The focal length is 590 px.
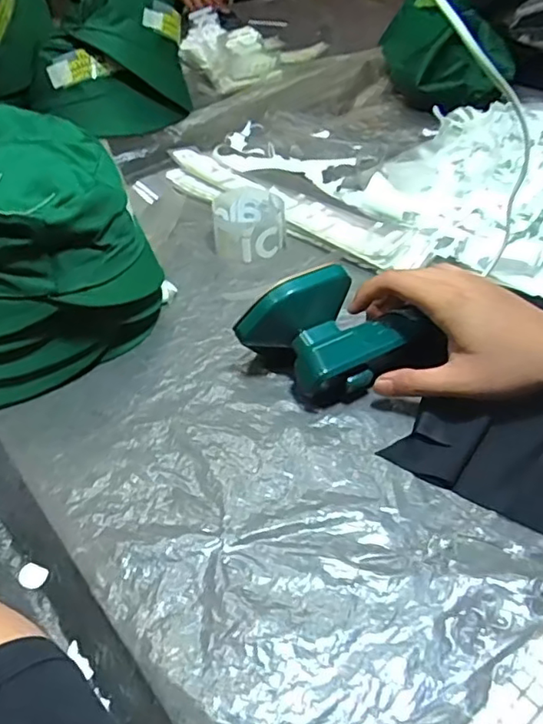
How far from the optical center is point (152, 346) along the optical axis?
0.504 m

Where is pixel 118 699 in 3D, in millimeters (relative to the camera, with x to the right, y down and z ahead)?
(-82, 181, 308)

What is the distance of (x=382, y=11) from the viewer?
4.627 feet

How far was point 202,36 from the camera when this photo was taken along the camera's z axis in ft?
3.603

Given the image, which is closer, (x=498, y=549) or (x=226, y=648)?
(x=226, y=648)

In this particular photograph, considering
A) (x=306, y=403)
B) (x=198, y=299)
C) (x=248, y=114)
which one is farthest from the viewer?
(x=248, y=114)

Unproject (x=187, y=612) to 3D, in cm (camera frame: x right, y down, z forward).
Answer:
(-4.8, 14.2, 32.8)

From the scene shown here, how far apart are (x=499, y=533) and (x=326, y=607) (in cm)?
12.1

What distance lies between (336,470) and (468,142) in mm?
512

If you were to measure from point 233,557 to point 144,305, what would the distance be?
0.231 meters

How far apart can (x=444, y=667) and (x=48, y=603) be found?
0.230 m

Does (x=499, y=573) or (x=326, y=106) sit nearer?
(x=499, y=573)

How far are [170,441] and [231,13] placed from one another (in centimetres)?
127.6

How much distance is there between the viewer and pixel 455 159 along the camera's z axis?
722mm

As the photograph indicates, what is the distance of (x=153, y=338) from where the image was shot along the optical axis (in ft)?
1.680

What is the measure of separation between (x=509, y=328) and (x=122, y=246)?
289mm

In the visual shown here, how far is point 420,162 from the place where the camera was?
2.434ft

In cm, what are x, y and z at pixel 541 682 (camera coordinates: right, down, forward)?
(13.8, 16.4, 30.0)

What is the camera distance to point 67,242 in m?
0.408

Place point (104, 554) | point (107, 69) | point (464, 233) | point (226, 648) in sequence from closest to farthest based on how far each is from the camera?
1. point (226, 648)
2. point (104, 554)
3. point (464, 233)
4. point (107, 69)

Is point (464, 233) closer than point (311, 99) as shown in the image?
Yes

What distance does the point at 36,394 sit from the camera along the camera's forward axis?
461mm

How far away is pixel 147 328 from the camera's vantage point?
518 mm
